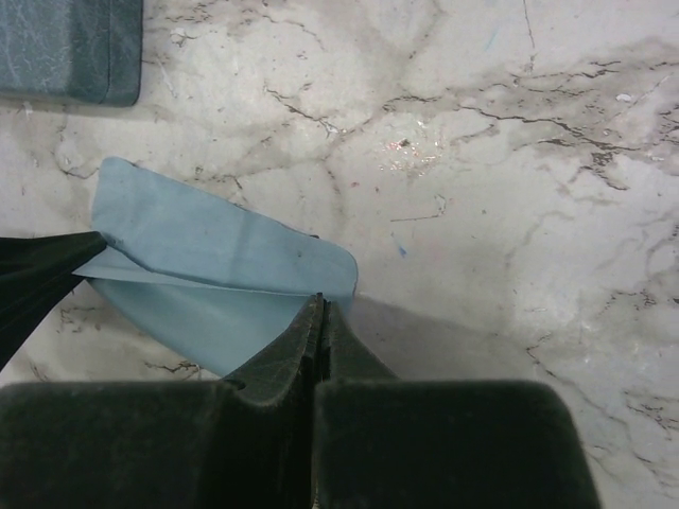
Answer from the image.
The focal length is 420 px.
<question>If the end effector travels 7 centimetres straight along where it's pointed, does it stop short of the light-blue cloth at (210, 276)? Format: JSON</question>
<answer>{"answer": false}</answer>
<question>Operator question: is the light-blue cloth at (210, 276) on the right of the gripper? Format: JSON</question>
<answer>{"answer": false}</answer>
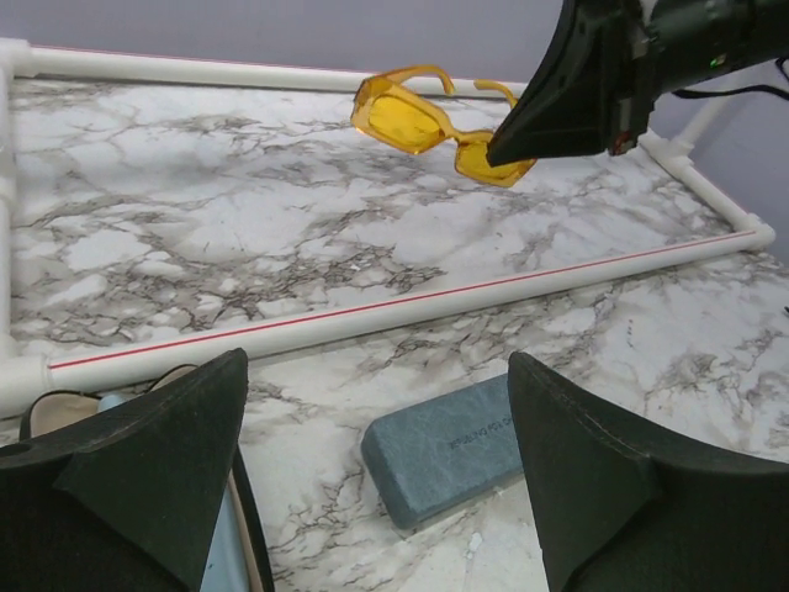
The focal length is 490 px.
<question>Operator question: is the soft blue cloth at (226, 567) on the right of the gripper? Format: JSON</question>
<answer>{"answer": false}</answer>
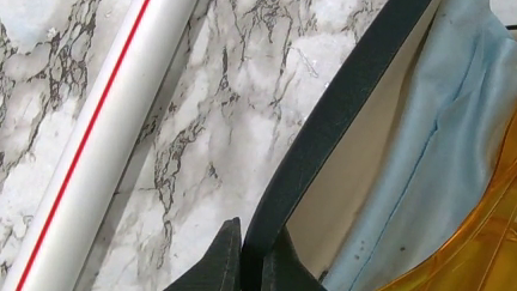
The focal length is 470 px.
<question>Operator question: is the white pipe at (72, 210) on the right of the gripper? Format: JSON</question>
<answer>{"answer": false}</answer>
